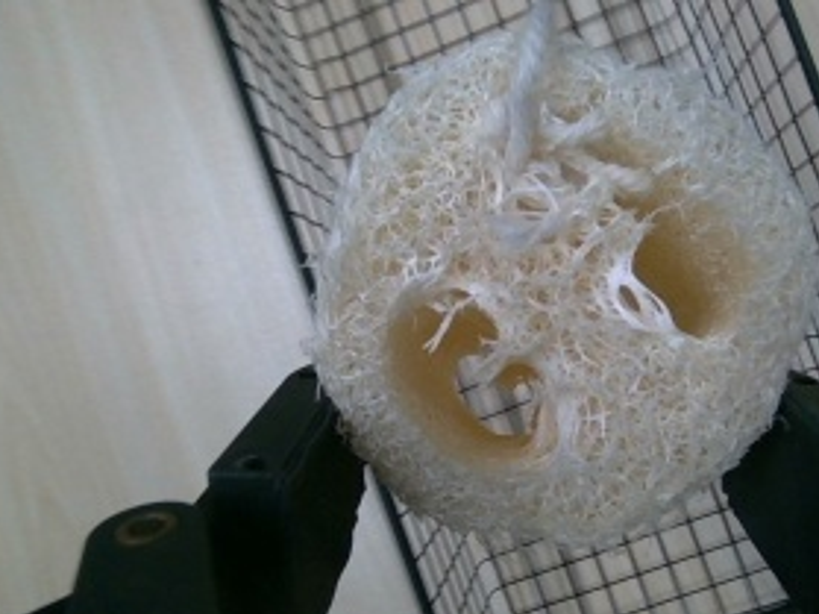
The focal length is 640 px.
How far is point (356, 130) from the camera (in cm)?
25.7
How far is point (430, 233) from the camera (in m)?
0.07
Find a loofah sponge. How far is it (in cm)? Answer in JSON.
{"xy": [582, 274], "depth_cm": 7.3}
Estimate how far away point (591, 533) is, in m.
0.08
